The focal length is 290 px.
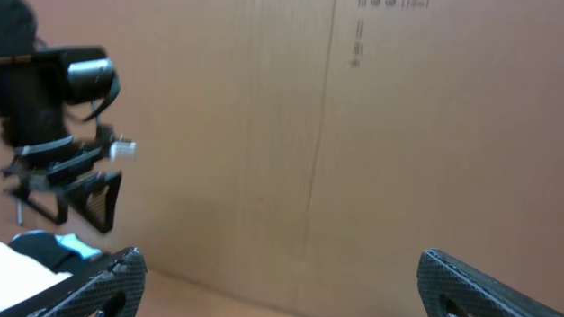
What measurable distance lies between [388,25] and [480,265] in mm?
444

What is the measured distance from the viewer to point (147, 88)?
647mm

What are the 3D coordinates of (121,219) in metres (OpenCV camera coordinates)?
(-0.409, 0.156, 0.740)

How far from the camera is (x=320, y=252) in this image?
0.590 m

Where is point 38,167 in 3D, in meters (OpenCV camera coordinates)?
(-0.269, 0.010, 0.317)

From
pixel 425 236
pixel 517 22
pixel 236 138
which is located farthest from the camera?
pixel 236 138

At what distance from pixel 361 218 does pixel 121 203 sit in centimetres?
57.9

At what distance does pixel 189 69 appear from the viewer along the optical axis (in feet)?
1.989

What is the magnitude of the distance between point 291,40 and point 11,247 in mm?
798

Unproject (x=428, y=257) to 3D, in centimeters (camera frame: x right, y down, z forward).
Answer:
(4.5, 3.1, 9.0)

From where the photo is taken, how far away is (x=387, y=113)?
1.661ft

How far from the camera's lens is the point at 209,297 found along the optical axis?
654 millimetres

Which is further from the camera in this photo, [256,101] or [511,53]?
[256,101]

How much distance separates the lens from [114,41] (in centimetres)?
65.3

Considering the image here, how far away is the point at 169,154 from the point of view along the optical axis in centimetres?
66.0

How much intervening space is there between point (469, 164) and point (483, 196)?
0.194 ft

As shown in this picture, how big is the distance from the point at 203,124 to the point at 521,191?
0.588 m

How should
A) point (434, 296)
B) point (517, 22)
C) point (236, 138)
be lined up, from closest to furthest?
point (434, 296) < point (517, 22) < point (236, 138)

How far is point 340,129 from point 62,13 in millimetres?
712

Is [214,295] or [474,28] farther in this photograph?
[214,295]

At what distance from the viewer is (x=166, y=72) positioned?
624 mm

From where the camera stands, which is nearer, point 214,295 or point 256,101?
point 256,101

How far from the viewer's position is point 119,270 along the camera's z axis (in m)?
0.081
